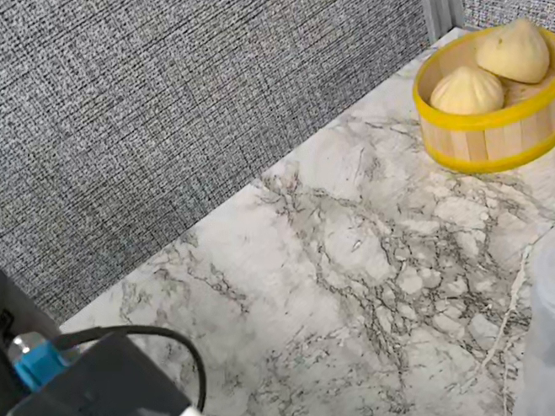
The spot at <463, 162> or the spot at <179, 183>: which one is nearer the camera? The spot at <463, 162>
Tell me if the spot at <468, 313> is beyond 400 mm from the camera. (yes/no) Yes
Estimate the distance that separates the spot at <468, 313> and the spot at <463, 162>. 180 mm
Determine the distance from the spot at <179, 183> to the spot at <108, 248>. 124 mm
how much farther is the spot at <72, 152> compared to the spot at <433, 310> 209 mm
